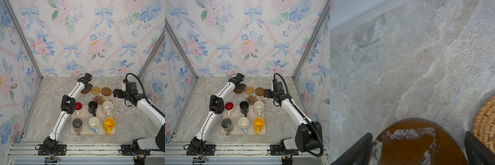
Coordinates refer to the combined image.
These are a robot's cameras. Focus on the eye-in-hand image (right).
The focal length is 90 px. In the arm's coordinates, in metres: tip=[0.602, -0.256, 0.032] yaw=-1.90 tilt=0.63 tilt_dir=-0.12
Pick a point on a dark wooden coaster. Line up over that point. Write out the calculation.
Dark wooden coaster: at (412, 148)
Spot straight below the gripper: (415, 138)
Offset right in the picture ≈ -0.001 m
Offset up in the picture ≈ -0.003 m
Picture right, in the arm's axes = (cos(yaw), sin(yaw)) = (cos(-1.90), sin(-1.90)) = (-0.323, -0.946)
Picture up, in the arm's axes = (-sin(yaw), cos(yaw)) = (0.946, -0.323)
Move = offset right × picture right + offset up × picture up = -0.001 × (-0.323, -0.946) + (-0.003) × (0.946, -0.323) = (-0.003, 0.002) m
New position = tip + move = (0.602, -0.256) + (-0.003, 0.002) = (0.599, -0.254) m
Length of the move = √((-0.003)² + 0.002²) = 0.004 m
Lined up before moving (within 0.02 m)? 0.004 < 0.02, so yes
